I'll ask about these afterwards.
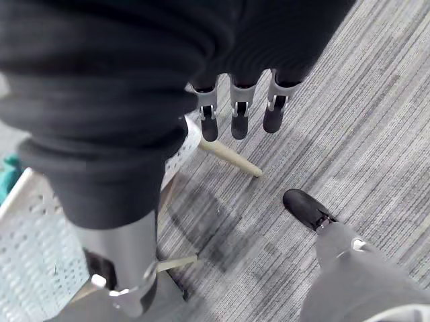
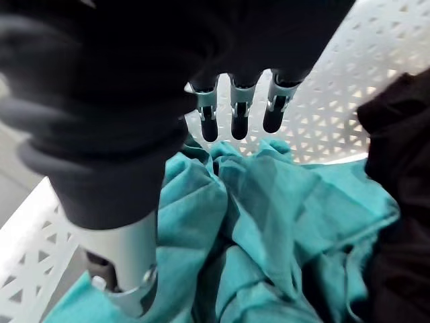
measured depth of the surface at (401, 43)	20.0 centimeters
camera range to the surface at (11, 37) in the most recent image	3.9 centimeters
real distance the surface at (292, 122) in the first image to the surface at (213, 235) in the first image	40.4 centimeters
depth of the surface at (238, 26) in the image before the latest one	6.3 centimeters
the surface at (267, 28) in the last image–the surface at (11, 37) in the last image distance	6.3 centimeters
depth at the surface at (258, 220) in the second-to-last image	60.4 centimeters
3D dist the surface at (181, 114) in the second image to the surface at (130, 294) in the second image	8.2 centimeters
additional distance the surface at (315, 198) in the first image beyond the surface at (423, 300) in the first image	43.5 centimeters
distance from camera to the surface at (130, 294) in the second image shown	9.5 centimeters
